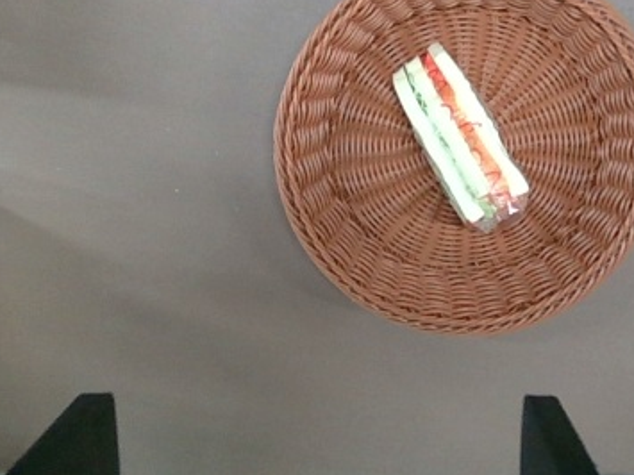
[request] Which of these is closer to the viewer: the pale triangular sandwich or the round reddish-brown wicker basket?
[reply] the pale triangular sandwich
[request] How wide should I open the fingers to get around the pale triangular sandwich in m? Roughly is fine.
[reply] around 0.05 m
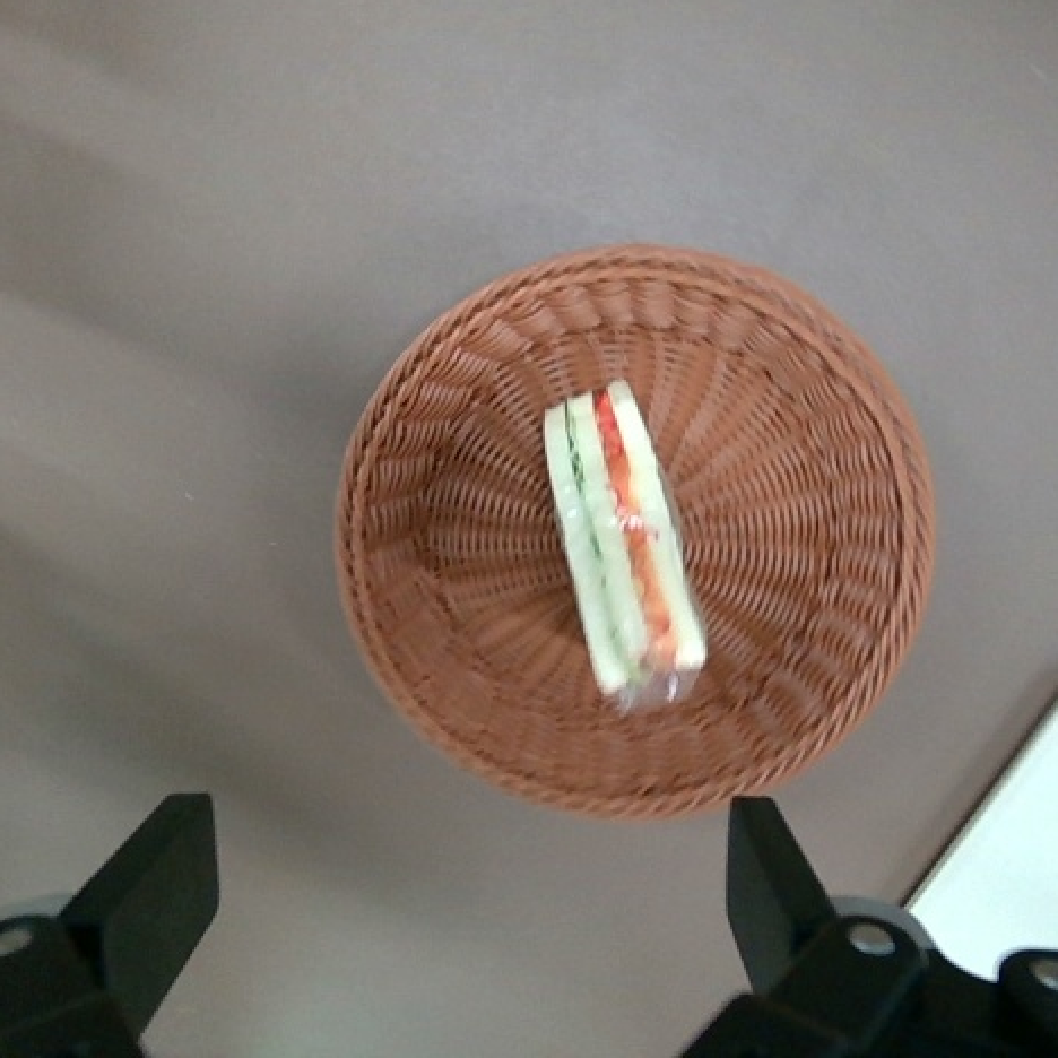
[request] Which of these is closer to the viewer: the basket or the sandwich?
[reply] the sandwich
[request] How wide should I open the fingers to get around the sandwich in m? Roughly is fine.
[reply] around 0.05 m
